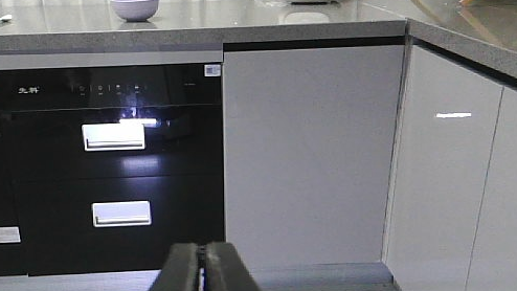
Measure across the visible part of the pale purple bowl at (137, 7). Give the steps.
Physical span ≈ 11.5 cm
Opposite edges: (114, 9), (157, 7)
Apparent span = √((157 - 114)² + (9 - 7)²) = 43 px
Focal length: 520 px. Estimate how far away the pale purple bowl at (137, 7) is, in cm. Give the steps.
Distance = focal length × physical span / apparent span = 520 × 11.5 / 43 = 139.1 cm
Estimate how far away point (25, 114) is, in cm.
132.6
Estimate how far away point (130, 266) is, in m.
1.52
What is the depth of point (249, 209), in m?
1.45
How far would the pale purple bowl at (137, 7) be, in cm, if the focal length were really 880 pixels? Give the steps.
Distance = focal length × physical span / apparent span = 880 × 11.5 / 43 = 235.3 cm
